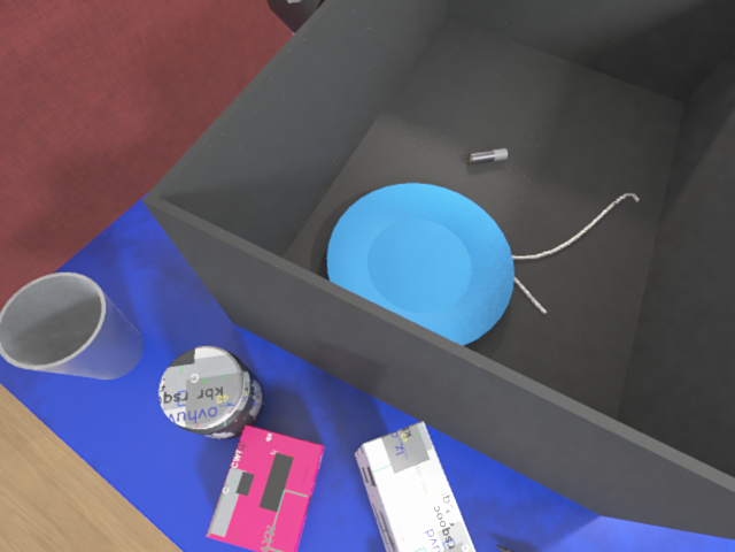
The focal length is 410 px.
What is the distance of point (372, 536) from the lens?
0.361 m

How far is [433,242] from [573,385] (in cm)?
21.2

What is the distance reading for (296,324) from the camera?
1.020ft

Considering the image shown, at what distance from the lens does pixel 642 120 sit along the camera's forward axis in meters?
0.595

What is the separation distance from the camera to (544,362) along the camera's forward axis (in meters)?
0.433

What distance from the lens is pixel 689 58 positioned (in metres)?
0.567

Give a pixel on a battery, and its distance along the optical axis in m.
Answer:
(487, 156), 0.533 m

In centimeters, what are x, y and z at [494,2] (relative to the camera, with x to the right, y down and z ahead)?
(19.2, -41.2, 62.2)

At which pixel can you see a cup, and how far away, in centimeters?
[67,324], 38.3 centimeters

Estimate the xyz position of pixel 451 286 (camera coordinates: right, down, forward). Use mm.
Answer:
(94, 12, 458)

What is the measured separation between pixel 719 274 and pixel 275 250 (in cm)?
41.7

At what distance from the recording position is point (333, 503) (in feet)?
1.215

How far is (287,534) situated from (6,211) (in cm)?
62.7

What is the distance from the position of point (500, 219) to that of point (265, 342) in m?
0.314

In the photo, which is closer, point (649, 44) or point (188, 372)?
point (188, 372)

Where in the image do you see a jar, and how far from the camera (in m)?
(211, 393), 0.312 m

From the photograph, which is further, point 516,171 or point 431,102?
point 431,102

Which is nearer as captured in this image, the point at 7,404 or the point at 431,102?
the point at 431,102

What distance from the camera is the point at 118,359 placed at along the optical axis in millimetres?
373

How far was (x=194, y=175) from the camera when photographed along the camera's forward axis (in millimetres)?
261

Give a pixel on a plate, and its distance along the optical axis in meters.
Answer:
[425,259], 0.471 meters
